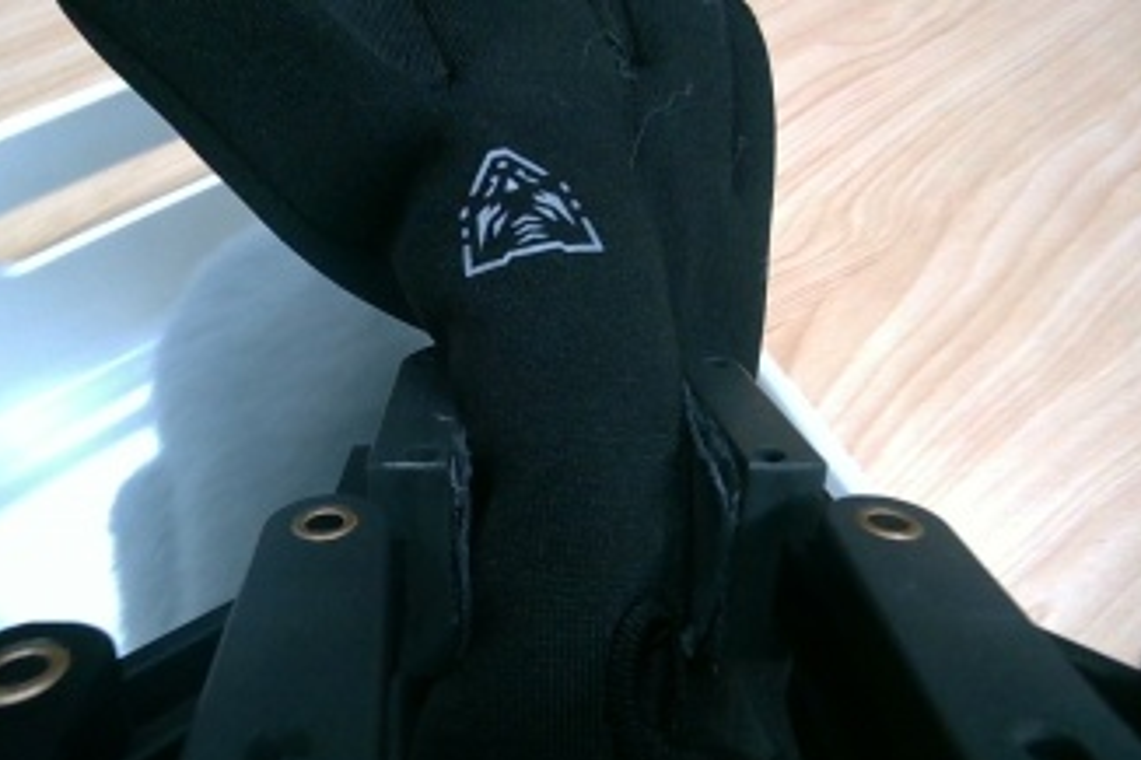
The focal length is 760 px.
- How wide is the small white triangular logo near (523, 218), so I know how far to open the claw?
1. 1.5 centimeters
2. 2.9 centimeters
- 1. 1.5 centimeters
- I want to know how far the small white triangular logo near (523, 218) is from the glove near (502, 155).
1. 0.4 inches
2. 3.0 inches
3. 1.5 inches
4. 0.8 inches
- 1. 0.4 inches
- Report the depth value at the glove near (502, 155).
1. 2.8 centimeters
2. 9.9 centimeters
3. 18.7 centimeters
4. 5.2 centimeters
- 2. 9.9 centimeters
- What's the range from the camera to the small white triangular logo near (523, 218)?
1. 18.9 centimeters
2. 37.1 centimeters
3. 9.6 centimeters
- 3. 9.6 centimeters
